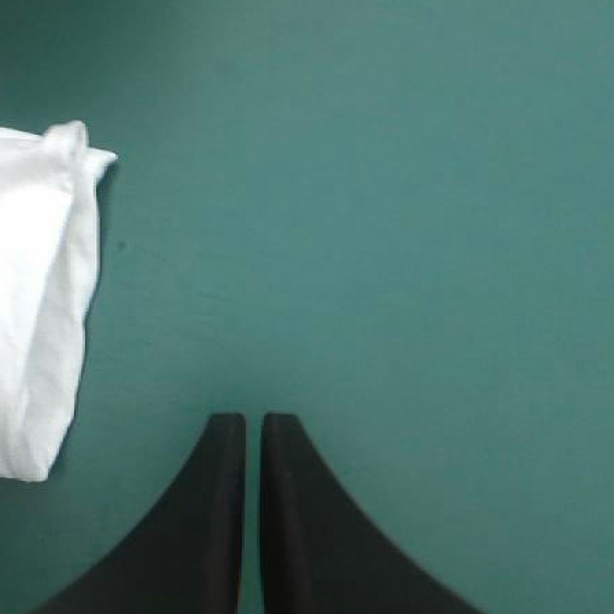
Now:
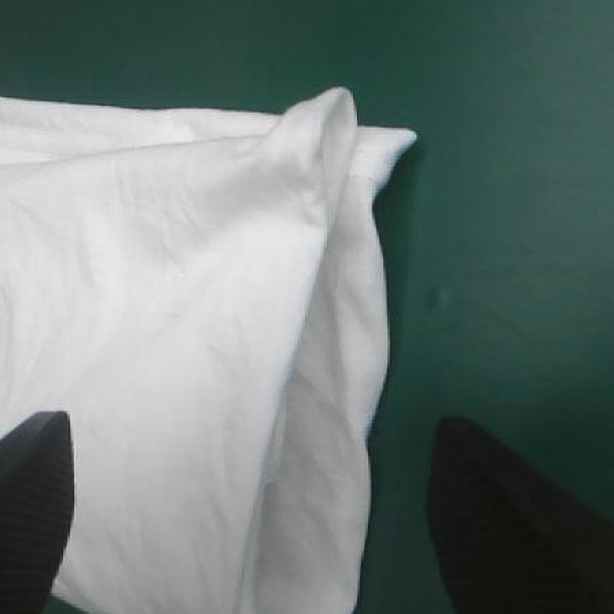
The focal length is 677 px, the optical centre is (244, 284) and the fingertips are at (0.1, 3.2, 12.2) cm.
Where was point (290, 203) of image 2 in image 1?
[52, 179]
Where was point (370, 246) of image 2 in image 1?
[91, 211]
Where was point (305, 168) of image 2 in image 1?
[65, 159]
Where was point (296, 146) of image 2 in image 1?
[60, 147]
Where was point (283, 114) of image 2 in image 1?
[44, 131]
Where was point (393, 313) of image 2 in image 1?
[100, 253]
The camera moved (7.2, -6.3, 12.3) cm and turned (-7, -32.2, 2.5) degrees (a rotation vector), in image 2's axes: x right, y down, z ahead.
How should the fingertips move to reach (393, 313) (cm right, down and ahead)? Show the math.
Match in image 1: (100, 253)
Lens distortion: small
Without the rotation = (100, 253) rotated by (7, 32.2, -2.5) degrees = (491, 162)
Disparity in y = 162 - 313 = -151 px
Pixels from centre = 162 - 284 = -122 px
Depth = (focal length · move down - pixels from centre · move ahead) / disparity = (677 · (-6.3) - (-122) · 12.3) / (-151) = (-4265.1 - (-1500.6)) / (-151) = -2764.5 / (-151) = 18.3 cm
Right of the camera = (x - centre x) · depth / focal length = (393 - 244) · 18.3 / 677 = 4.0 cm
Down from the camera = (y - centre y) · depth / focal length = (313 - 284) · 18.3 / 677 = 0.8 cm
From the fingertips = (right, down, depth) - fingertips = (4.0, 0.8, 18.3) - (0.1, 3.2, 12.2) = (3.9, -2.4, 6.1) cm
Between the fingers? no
